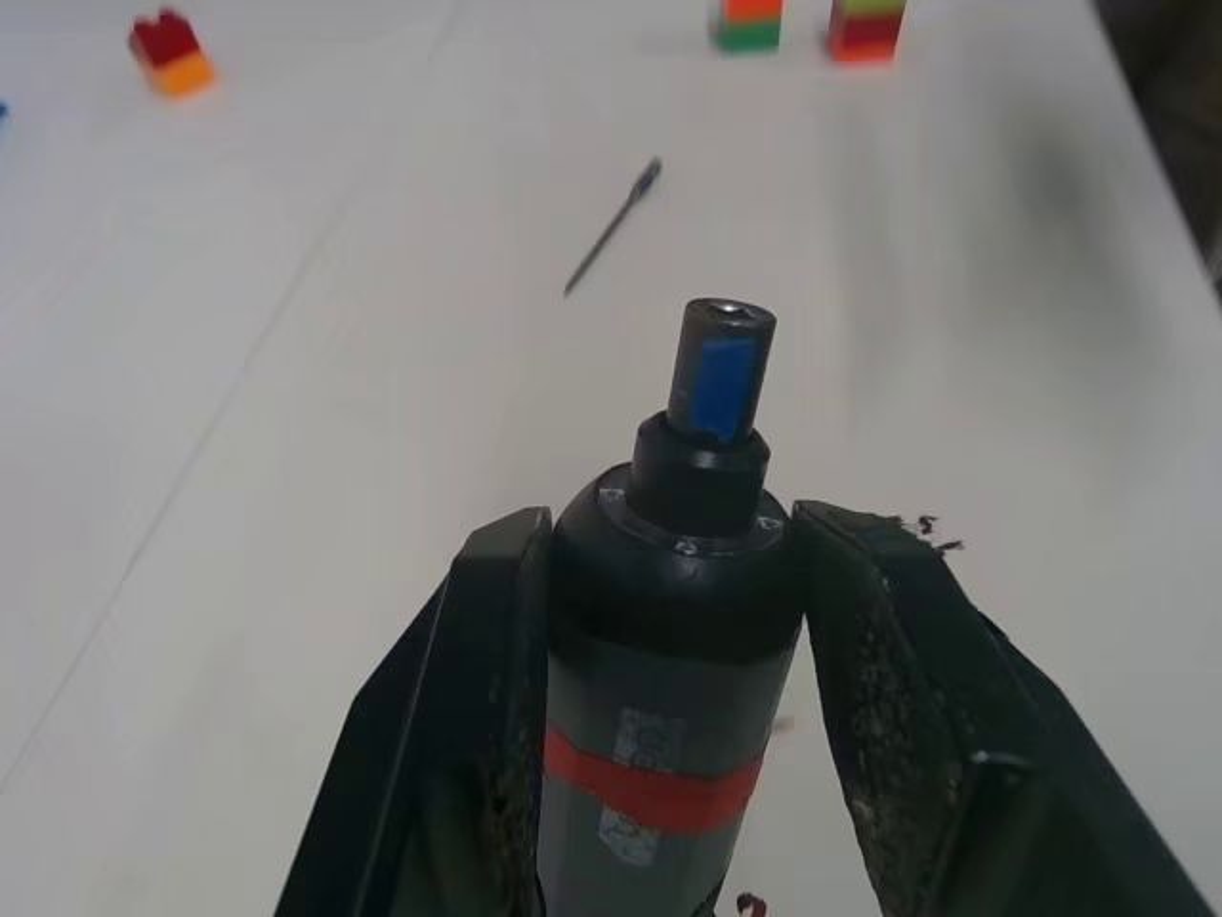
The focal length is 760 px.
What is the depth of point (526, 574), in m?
0.078
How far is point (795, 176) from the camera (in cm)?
36.7
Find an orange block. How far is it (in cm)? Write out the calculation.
Pixel: (180, 77)
Opposite edges: (150, 81), (212, 70)
Apparent span = √((212 - 150)² + (81 - 70)²) = 63 px
True span ≈ 3.8 cm
Depth = focal length · true span / apparent span = 760 · 3.8 / 63 = 45.8 cm
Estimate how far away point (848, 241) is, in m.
0.336
